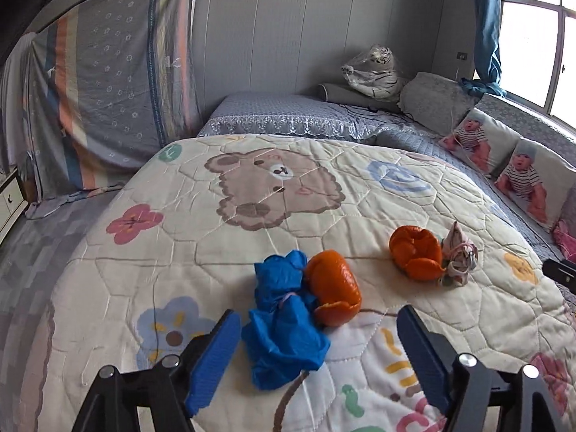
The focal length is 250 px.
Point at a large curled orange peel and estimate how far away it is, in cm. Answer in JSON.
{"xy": [330, 279], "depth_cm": 18.9}
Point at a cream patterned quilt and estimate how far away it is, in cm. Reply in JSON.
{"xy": [169, 256], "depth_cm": 21.6}
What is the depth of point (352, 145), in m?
0.492
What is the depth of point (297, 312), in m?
0.166
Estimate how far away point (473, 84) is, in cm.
119.6
